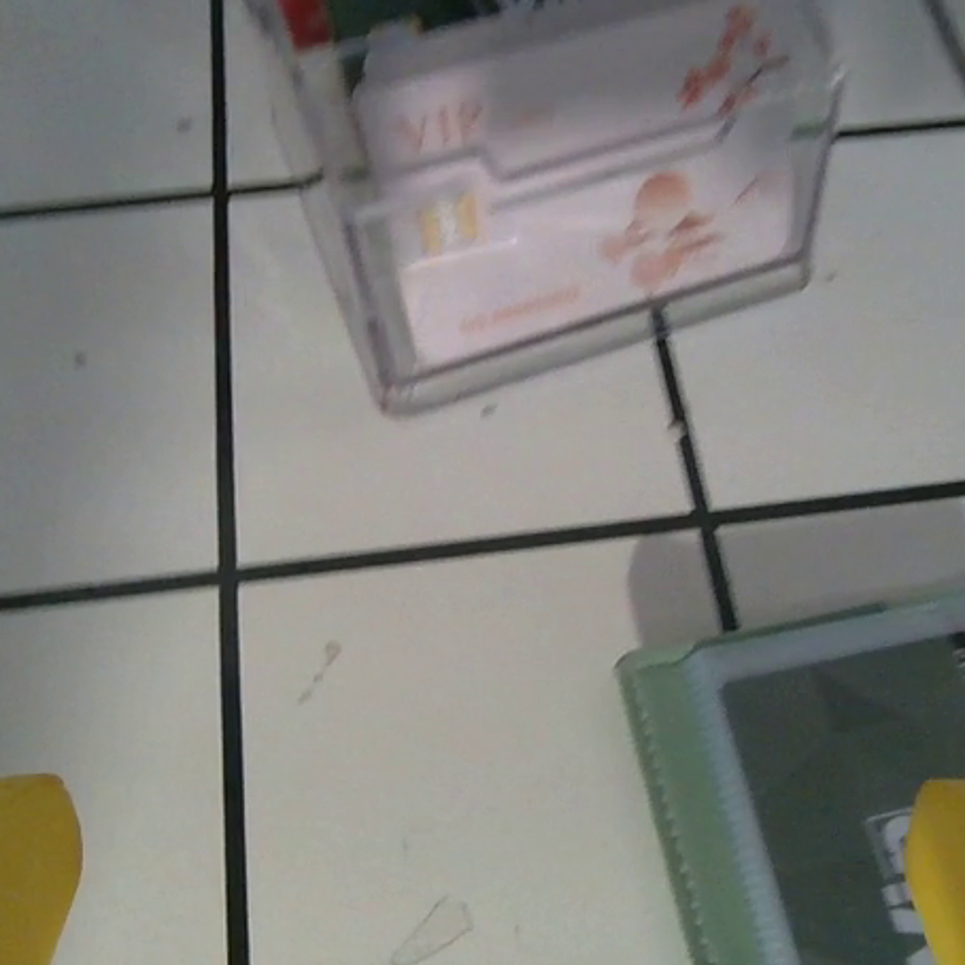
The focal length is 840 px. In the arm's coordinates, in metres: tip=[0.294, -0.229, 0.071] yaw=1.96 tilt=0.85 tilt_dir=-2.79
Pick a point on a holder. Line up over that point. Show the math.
Holder: at (568, 192)
Spot straight below the gripper: (473, 837)
Offset right in the picture ≈ 0.018 m
Offset up in the picture ≈ 0.120 m
Picture right, in the arm's axes = (cos(yaw), sin(yaw)) = (cos(1.96), sin(1.96)) = (-0.379, 0.925)
Picture up, in the arm's axes = (-sin(yaw), cos(yaw)) = (-0.925, -0.379)
Move = offset right × picture right + offset up × picture up = 0.018 × (-0.379, 0.925) + 0.120 × (-0.925, -0.379) = (-0.118, -0.029) m
New position = tip + move = (0.294, -0.229) + (-0.118, -0.029) = (0.176, -0.258) m
Distance to move = √((-0.118)² + (-0.029)²) = 0.122 m
Already lined up (within 0.02 m)? 0.122 ≥ 0.02, so no
